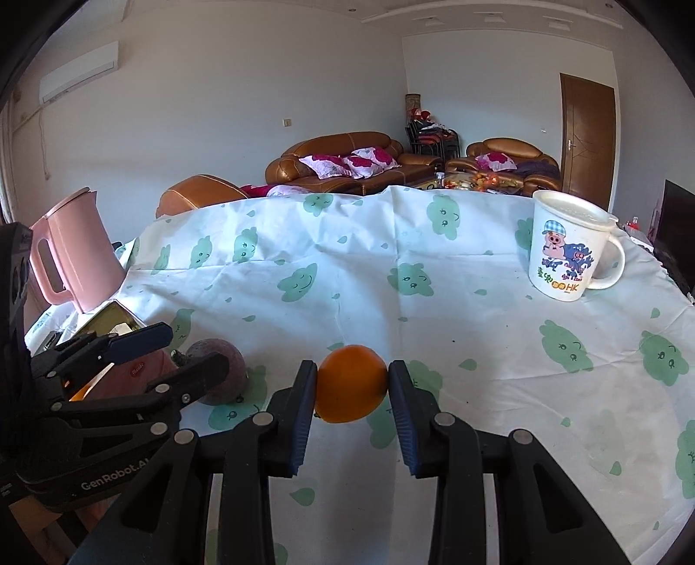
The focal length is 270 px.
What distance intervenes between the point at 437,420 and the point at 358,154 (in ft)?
10.126

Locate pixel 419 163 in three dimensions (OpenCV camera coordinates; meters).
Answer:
(0.876, -1.736, 3.007)

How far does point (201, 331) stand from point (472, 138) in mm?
4434

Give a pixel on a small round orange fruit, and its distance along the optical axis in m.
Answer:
(351, 383), 0.112 m

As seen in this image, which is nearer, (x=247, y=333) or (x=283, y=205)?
(x=247, y=333)

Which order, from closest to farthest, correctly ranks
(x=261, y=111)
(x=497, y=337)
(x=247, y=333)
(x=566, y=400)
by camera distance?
1. (x=566, y=400)
2. (x=497, y=337)
3. (x=247, y=333)
4. (x=261, y=111)

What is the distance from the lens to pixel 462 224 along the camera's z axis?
0.311m

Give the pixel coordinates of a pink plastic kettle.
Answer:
(74, 257)

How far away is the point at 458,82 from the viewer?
2.848 m

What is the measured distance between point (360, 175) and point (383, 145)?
109.7 centimetres

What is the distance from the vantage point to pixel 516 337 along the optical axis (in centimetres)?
19.1

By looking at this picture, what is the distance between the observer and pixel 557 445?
4.37 inches

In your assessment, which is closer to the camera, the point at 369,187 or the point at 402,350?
the point at 402,350

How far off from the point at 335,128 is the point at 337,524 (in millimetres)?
3572

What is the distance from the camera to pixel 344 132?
2969mm

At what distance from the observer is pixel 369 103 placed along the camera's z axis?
305.4cm

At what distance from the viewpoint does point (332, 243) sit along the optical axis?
1.136 feet

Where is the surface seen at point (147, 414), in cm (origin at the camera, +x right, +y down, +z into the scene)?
(-8.6, 4.9, 8.1)

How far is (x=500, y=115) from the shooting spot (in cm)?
275.1
